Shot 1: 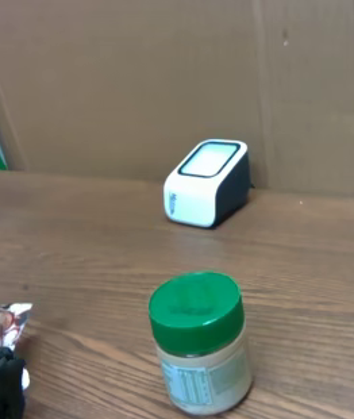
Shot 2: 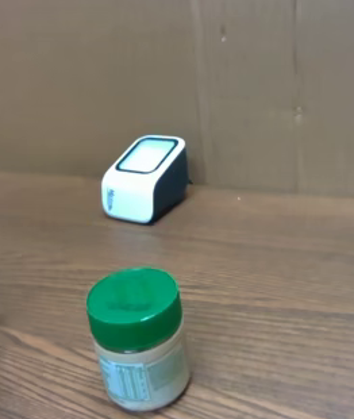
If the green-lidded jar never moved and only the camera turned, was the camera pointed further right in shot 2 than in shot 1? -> yes
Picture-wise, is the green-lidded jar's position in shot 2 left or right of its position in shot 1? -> left
